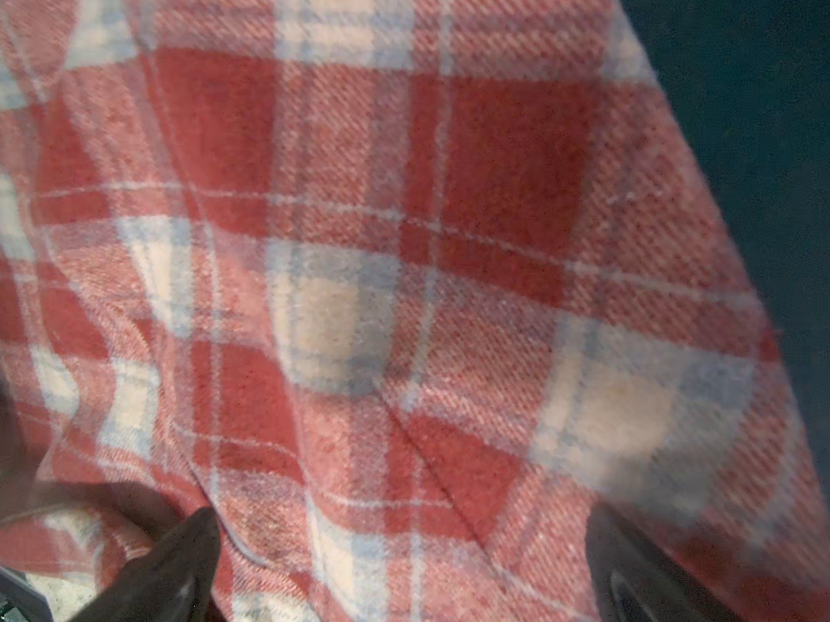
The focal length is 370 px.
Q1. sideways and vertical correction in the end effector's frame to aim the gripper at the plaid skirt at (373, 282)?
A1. left by 0.5 centimetres and up by 4.8 centimetres

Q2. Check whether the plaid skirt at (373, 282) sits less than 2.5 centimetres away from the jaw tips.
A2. no

